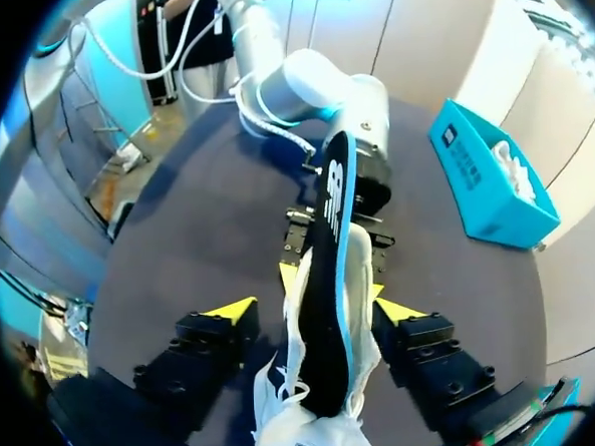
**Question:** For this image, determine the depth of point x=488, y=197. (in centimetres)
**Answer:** The camera sees point x=488, y=197 at a depth of 26.4 cm.

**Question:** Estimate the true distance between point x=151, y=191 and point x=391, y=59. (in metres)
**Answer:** Point x=391, y=59 lies at a distance from point x=151, y=191 of about 1.766 m.

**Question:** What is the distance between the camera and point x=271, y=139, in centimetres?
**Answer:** The distance between the lens and point x=271, y=139 is 41.7 cm.

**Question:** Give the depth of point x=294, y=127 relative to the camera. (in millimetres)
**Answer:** The depth of point x=294, y=127 is 450 mm.

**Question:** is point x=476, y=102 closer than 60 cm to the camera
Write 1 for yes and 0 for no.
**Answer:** 0

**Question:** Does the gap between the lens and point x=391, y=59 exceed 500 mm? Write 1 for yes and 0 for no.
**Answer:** 1

